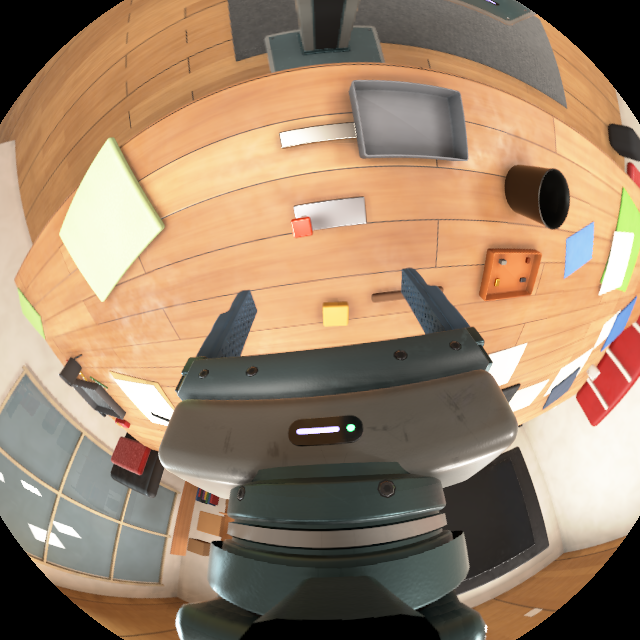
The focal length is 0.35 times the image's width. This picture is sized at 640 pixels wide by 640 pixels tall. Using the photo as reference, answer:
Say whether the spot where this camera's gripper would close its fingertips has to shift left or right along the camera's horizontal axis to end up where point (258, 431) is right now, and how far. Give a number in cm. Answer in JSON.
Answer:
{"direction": "left", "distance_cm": 2.1}

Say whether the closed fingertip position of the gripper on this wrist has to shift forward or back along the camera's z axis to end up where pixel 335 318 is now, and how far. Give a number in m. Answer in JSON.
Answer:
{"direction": "forward", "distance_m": 0.298}

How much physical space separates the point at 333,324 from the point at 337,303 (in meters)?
0.046

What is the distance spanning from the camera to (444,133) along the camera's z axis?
0.252 meters

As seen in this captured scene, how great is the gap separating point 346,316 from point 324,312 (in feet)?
0.150

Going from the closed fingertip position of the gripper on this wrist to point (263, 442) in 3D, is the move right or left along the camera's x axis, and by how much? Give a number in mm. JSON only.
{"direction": "left", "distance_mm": 19}

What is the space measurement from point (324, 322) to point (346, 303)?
0.060 m

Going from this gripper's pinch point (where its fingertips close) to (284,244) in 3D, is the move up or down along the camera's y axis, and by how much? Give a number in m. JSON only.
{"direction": "up", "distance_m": 0.114}

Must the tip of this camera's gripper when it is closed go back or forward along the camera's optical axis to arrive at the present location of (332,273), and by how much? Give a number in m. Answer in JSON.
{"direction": "forward", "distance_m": 0.261}

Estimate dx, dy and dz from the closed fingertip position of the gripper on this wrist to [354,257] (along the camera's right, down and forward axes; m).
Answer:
(0.059, -0.093, 0.241)

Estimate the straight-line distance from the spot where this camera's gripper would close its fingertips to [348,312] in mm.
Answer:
298

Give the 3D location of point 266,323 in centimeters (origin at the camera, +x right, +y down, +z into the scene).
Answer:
(-11.9, 0.8, 49.2)

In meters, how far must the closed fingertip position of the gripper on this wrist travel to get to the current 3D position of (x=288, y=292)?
0.295

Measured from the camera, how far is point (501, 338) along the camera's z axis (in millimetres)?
527

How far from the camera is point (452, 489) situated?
2.040 feet

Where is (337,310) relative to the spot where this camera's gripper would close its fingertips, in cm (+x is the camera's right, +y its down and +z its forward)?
(3.0, 0.3, 28.6)

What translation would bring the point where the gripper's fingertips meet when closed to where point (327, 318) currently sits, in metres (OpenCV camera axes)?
(0.011, 0.019, 0.298)

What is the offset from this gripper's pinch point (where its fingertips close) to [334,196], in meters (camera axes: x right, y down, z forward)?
(0.019, -0.184, 0.176)

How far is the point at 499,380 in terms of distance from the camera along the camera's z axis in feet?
2.124

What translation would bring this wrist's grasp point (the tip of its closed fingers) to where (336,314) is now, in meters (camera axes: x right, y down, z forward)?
(0.028, 0.011, 0.292)
